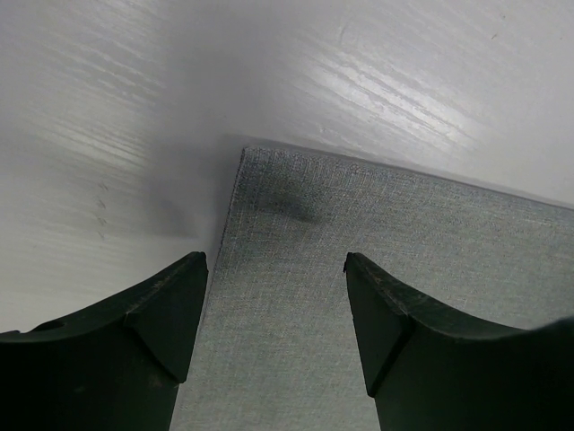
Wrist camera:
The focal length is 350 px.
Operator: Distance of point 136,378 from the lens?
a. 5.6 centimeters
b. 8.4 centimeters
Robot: b.
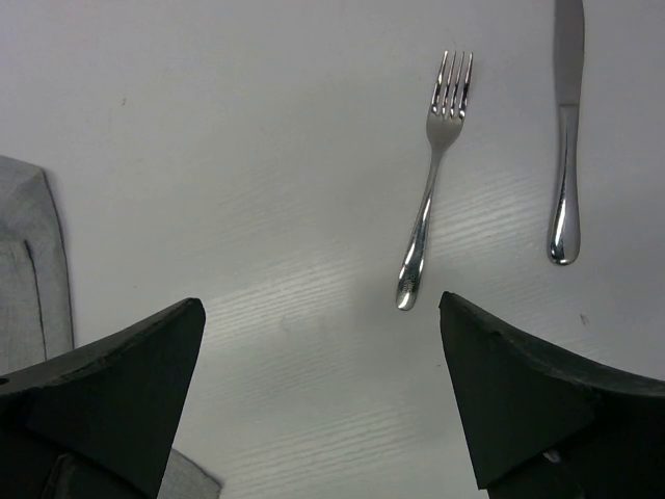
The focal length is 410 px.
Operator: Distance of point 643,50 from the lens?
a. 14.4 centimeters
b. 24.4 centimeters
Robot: b.
